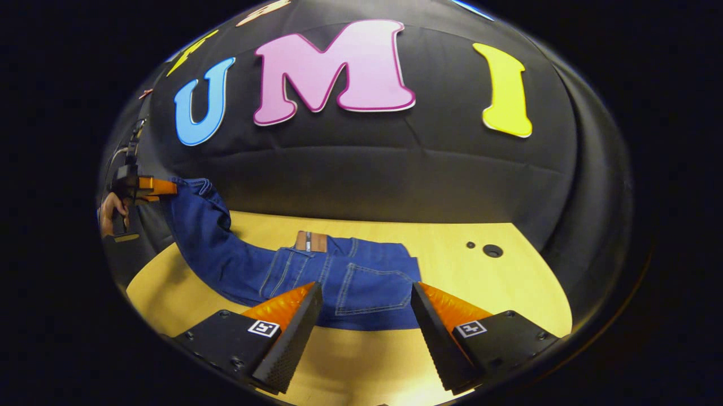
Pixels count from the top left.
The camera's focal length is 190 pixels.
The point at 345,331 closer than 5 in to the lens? no
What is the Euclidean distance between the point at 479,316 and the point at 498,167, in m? 0.428
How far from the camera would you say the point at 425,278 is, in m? 0.314
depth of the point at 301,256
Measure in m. 0.297
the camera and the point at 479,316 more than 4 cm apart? yes
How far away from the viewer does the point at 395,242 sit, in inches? 17.0
